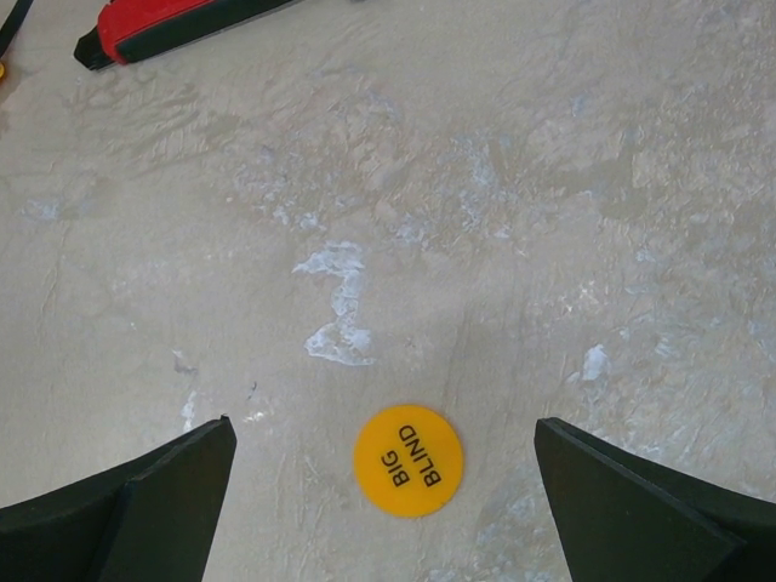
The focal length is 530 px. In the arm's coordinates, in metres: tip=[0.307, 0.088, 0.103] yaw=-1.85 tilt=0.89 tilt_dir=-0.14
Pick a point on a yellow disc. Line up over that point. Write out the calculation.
Yellow disc: pixel (410, 461)
Where the gripper would land: (418, 407)
Gap right in the image ≈ -0.004 m
Gap up in the image ≈ -0.024 m
Image right, in the arm's axes = (cos(yaw), sin(yaw)) = (cos(-1.85), sin(-1.85)) = (-0.276, -0.961)
Image up, in the arm's axes = (-sin(yaw), cos(yaw)) = (0.961, -0.276)
Move = gap right × image right + gap up × image up = -0.004 × (-0.276, -0.961) + (-0.024) × (0.961, -0.276) = (-0.022, 0.010) m
Goal = tip + move = (0.307, 0.088) + (-0.022, 0.010) = (0.285, 0.098) m
Distance to move = √((-0.022)² + 0.010²) = 0.024 m
Lined up before the move (within 0.02 m)? 0.024 ≥ 0.02, so no
